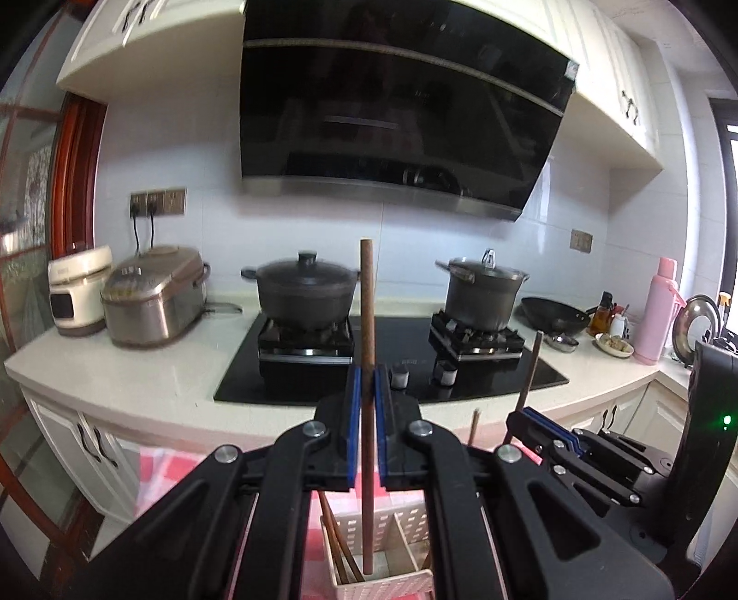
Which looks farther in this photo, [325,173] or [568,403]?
[325,173]

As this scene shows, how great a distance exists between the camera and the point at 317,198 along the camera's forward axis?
861 millimetres

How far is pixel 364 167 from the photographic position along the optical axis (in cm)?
72.3

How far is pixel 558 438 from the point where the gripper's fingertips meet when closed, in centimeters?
12.9

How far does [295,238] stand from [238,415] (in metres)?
0.620

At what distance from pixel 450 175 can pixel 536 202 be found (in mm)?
502

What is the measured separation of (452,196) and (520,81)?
1.420ft

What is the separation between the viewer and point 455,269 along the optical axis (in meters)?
0.674

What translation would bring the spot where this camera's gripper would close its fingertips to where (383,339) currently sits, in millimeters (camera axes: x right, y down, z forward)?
(43, 61, 625)

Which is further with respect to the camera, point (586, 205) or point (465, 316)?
point (586, 205)

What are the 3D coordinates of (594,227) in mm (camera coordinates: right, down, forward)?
(1129, -378, 1050)

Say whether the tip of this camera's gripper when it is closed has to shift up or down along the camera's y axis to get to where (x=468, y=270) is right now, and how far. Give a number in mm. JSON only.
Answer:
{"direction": "up", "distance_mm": 114}

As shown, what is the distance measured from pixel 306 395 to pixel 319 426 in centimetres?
44.5

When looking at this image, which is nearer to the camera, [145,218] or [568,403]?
[568,403]

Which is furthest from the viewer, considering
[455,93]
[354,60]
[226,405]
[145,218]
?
[145,218]

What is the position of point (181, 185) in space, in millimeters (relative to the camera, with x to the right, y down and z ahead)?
(-638, -404, 759)

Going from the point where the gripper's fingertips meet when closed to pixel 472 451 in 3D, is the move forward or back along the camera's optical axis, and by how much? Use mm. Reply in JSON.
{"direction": "back", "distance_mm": 58}

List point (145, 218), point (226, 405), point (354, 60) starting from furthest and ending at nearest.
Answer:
1. point (145, 218)
2. point (354, 60)
3. point (226, 405)

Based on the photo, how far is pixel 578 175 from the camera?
3.138ft

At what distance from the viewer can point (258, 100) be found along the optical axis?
0.536 metres

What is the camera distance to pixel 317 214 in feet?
2.880

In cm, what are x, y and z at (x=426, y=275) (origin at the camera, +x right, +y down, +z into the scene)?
(20.9, -10.1, 100.2)

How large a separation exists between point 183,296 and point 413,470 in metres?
0.738

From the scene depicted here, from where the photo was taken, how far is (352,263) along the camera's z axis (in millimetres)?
947

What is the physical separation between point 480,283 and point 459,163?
364 mm

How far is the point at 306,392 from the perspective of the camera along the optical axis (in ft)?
1.657

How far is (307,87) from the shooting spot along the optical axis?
53.1cm
